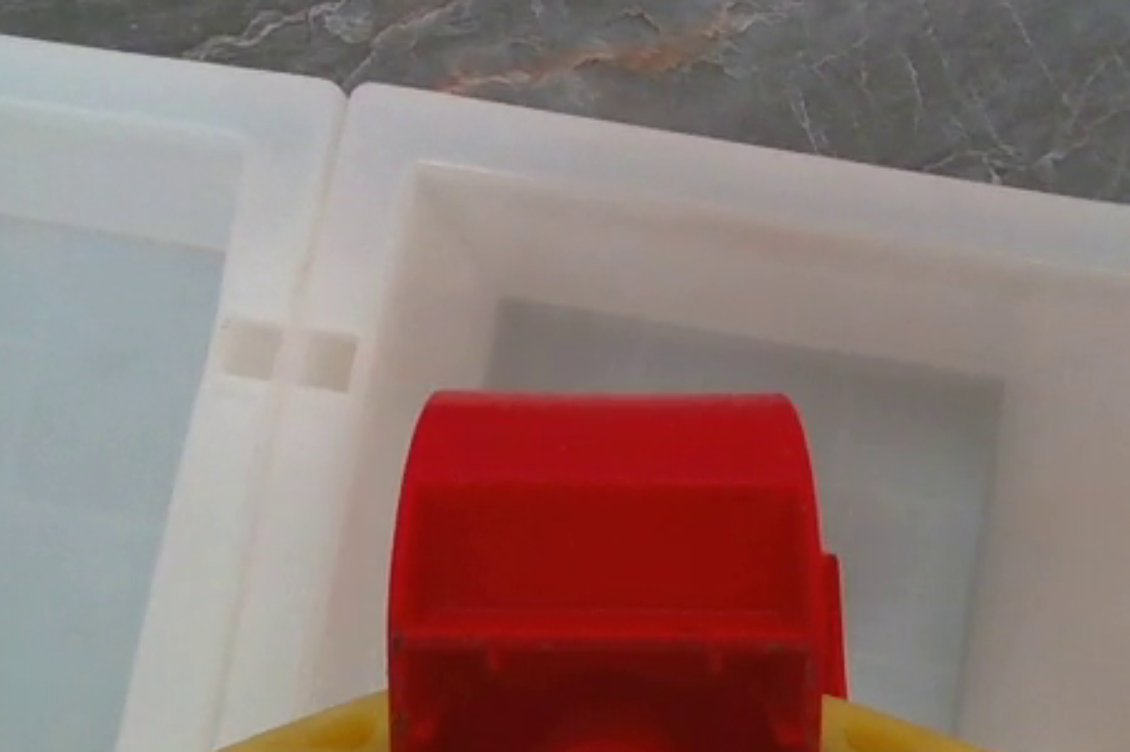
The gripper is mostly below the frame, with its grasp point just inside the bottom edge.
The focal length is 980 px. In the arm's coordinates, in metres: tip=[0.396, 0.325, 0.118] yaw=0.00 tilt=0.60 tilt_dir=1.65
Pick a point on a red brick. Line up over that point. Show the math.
Red brick: at (607, 637)
Where the gripper would land: (625, 743)
Offset right in the picture ~ 0.001 m
Offset up in the picture ~ 0.014 m
Picture right, in the arm's axes = (cos(yaw), sin(yaw)) = (cos(0.00), sin(0.00)) = (1.000, 0.000)
Picture up, in the arm's axes = (-sin(yaw), cos(yaw)) = (0.000, 1.000)
Move = offset right * picture right + offset up * picture up = 0.001 * (1.000, 0.000) + 0.014 * (0.000, 1.000) = (0.001, 0.014) m
Goal = tip + move = (0.396, 0.325) + (0.001, 0.014) = (0.397, 0.339) m
Length of the move = sqrt(0.001**2 + 0.014**2) = 0.014 m
Lined up before the move (within 0.02 m)? 0.014 < 0.02, so yes
